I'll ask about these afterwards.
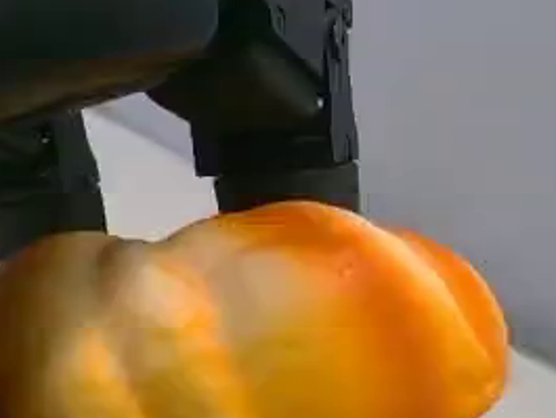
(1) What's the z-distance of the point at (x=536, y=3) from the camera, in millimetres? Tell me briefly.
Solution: Somewhere near 387 mm.
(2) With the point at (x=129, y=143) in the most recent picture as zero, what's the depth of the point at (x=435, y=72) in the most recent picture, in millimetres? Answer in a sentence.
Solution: Depth difference is -74 mm.
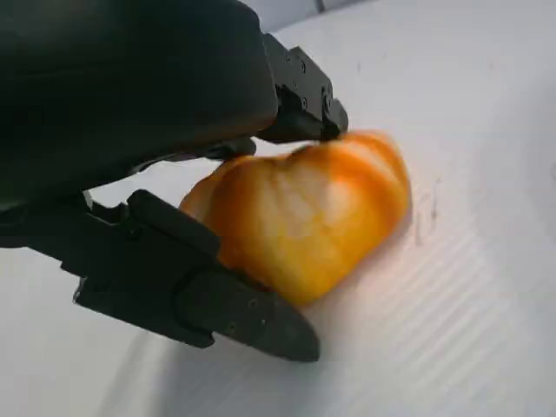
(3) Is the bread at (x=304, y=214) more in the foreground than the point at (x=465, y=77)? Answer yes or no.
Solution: yes
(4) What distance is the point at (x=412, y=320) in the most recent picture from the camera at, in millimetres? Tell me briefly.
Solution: Depth: 121 mm.
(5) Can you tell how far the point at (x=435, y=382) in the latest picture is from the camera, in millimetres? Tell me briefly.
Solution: Roughly 105 mm from the viewpoint.
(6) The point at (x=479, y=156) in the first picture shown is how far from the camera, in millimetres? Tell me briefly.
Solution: Maybe 415 mm.
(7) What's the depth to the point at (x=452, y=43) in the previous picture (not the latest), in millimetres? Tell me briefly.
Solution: Somewhere near 404 mm.
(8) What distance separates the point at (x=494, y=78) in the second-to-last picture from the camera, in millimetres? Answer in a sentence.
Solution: The point at (x=494, y=78) in the second-to-last picture sits about 402 mm away.
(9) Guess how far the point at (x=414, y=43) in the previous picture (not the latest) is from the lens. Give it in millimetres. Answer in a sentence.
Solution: Its depth is about 410 mm.
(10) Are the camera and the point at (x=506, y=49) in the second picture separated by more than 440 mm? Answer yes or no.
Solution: no
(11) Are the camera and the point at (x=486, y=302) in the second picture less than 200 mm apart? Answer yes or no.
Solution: yes
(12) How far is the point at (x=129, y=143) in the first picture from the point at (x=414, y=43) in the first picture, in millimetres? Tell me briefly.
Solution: Best guess: 175 mm.
